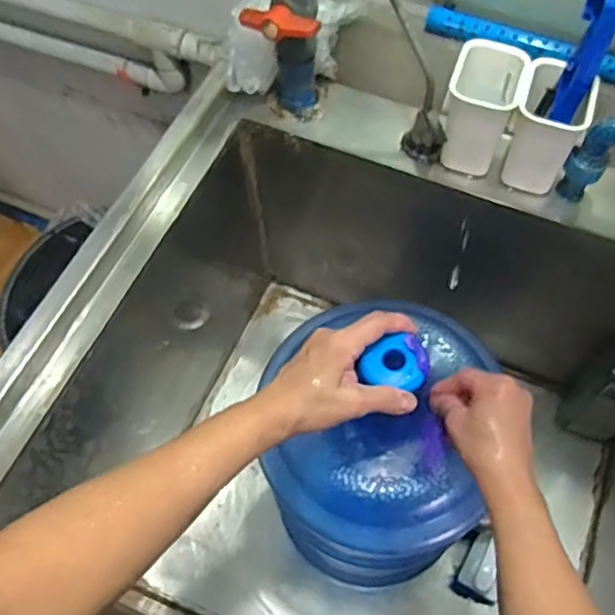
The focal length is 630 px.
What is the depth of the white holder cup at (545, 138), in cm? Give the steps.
Edges: (565, 63), (519, 192)
Physical size ≈ 14.7 cm
Size in pixels = sqrt((565 - 519)^2 + (192 - 63)^2) = 137 px
Depth = focal length * physical size / size in pixels = 630 * 14.7 / 137 = 67.6 cm
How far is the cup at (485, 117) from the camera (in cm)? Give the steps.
Edges: (501, 43), (456, 173)
Physical size ≈ 14.8 cm
Size in pixels = sqrt((501 - 456)^2 + (173 - 43)^2) = 138 px
Depth = focal length * physical size / size in pixels = 630 * 14.8 / 138 = 67.6 cm
